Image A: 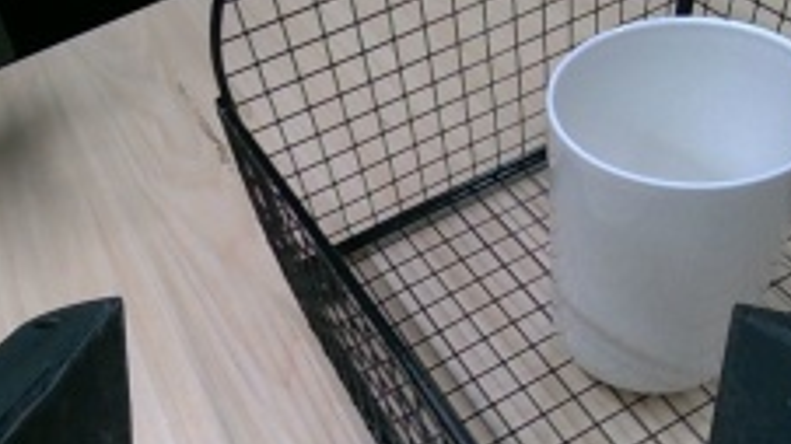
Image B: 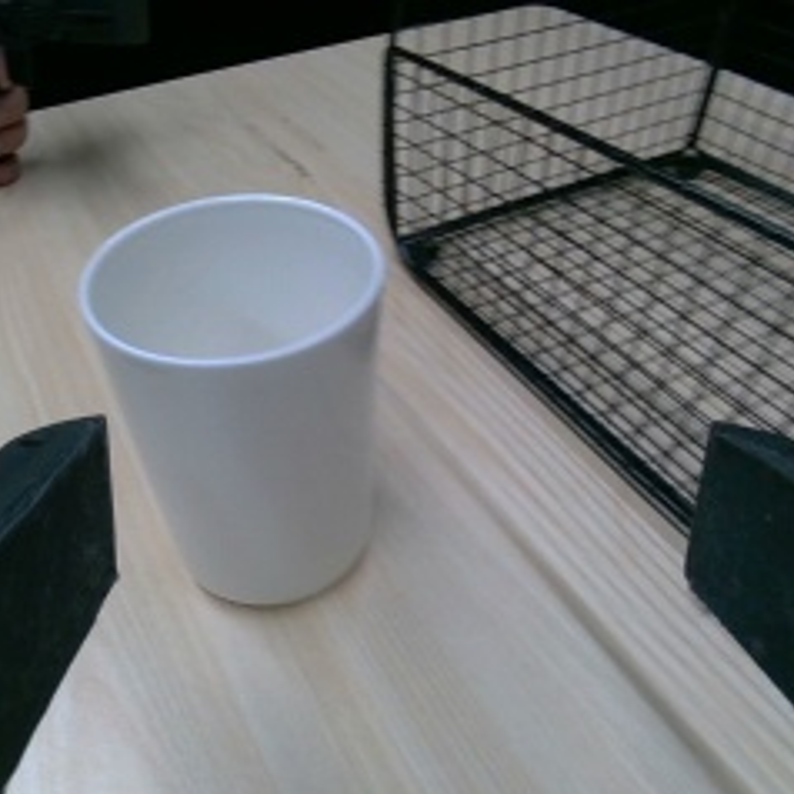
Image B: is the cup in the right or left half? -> Left
